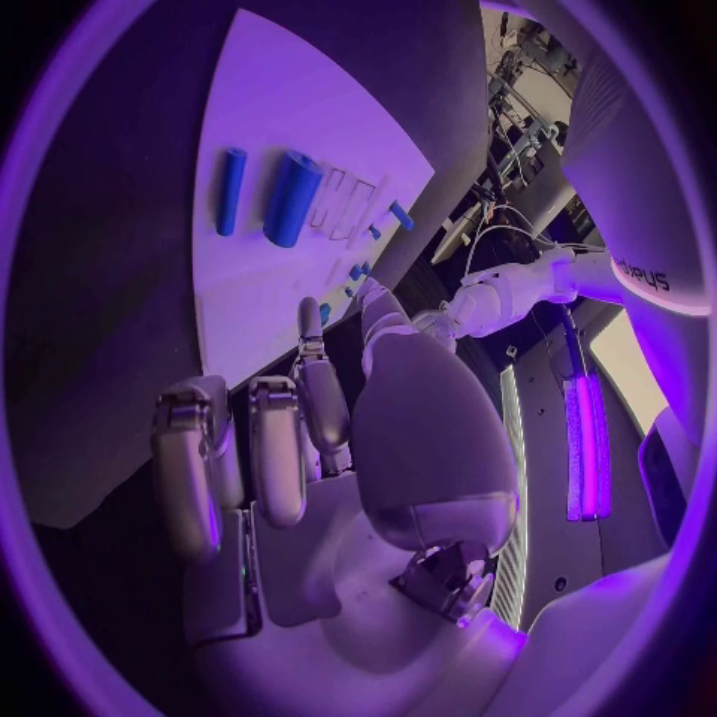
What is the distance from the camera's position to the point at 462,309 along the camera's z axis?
0.347 meters

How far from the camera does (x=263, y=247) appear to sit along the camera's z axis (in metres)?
0.175

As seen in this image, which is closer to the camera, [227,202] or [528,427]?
[227,202]

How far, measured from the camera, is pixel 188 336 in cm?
16.8

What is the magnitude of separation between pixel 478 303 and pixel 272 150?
0.383 meters

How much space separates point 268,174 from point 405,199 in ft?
0.894

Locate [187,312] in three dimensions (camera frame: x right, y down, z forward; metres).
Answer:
(-0.156, -0.033, 0.149)

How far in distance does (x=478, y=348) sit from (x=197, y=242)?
329.7 cm

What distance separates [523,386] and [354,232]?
10.622 feet

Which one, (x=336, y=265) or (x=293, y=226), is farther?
(x=336, y=265)

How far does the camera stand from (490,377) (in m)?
2.615

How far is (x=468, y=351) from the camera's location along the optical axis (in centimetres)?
233.9

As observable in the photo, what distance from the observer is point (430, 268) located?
93.19 inches

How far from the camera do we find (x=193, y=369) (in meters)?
0.204

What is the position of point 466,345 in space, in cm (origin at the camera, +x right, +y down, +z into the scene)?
(148.5, -11.9, 237.6)

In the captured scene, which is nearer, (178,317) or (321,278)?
(178,317)

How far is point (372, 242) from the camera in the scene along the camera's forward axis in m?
0.346

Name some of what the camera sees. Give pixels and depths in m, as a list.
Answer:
- cylinder (292, 199): 0.125 m
